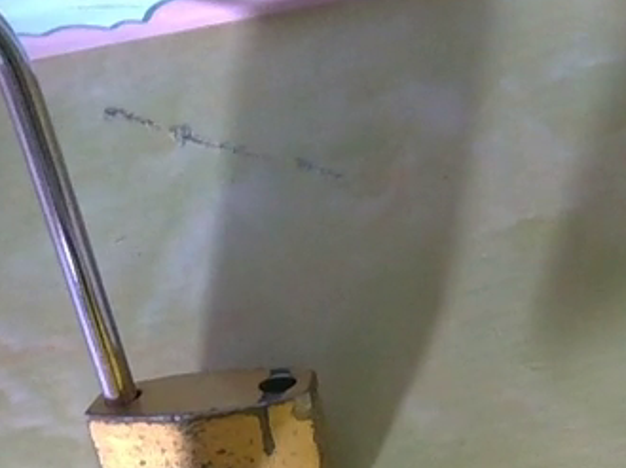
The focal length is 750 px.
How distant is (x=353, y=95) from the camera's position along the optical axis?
0.345 ft

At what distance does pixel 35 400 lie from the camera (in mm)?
116

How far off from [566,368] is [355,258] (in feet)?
0.10

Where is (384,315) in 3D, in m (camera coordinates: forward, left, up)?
(0.103, -0.010, -0.011)

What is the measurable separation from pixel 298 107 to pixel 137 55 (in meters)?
0.03

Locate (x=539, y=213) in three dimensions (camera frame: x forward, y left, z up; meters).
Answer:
(0.099, -0.029, 0.003)

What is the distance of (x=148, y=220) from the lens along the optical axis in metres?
0.11

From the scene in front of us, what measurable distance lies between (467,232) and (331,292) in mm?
20

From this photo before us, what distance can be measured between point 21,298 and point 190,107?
0.134ft

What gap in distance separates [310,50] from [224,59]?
13mm

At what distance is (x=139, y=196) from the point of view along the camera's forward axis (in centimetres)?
11.2

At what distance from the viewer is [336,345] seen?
0.10 m

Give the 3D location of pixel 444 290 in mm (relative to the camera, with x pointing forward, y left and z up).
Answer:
(101, -18, -8)

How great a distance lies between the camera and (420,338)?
102 millimetres

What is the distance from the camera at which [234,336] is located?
108 millimetres

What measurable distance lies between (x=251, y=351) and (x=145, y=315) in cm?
1.8

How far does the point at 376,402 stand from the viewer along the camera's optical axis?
103 mm

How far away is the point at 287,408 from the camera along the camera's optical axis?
88 mm
